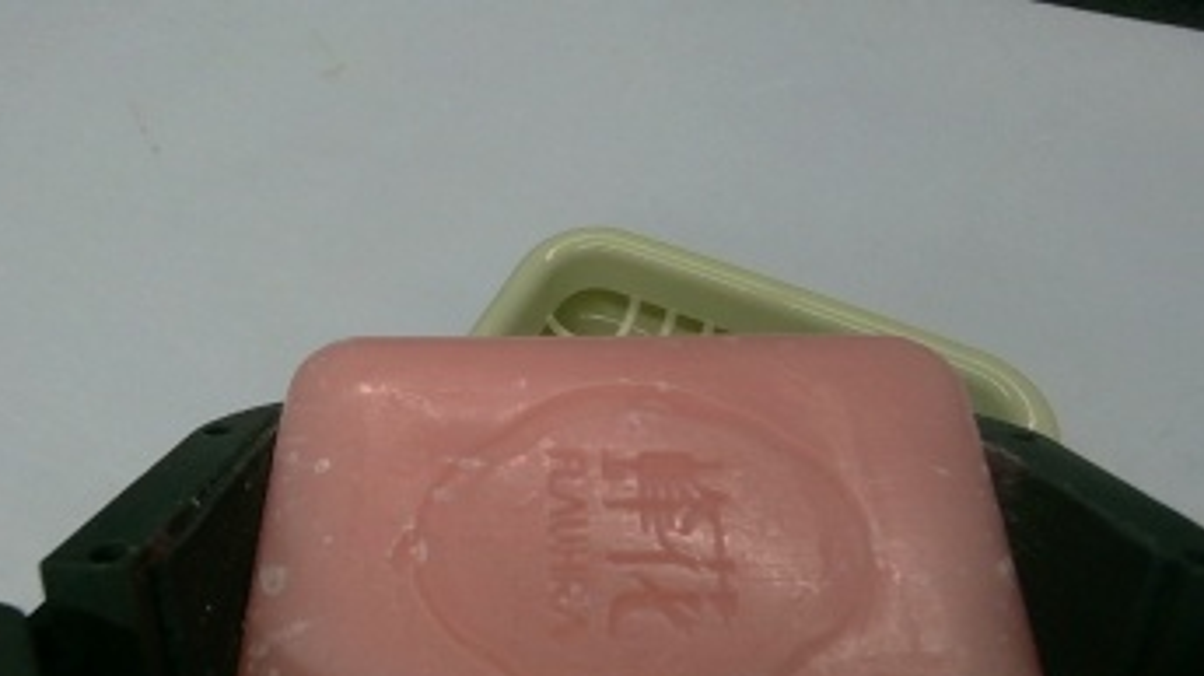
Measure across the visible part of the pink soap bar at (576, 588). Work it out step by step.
Physical size ≈ 7.1 cm
Opposite edges: (253, 588), (1016, 588)
Size in pixels = 1016 - 253 = 763 px
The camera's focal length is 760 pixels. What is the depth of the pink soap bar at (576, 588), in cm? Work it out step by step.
Depth = focal length * physical size / size in pixels = 760 * 7.1 / 763 = 7.1 cm
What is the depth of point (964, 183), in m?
0.23
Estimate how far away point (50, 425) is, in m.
0.22
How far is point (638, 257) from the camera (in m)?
0.18
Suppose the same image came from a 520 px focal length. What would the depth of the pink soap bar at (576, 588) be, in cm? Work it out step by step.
Depth = focal length * physical size / size in pixels = 520 * 7.1 / 763 = 4.8 cm
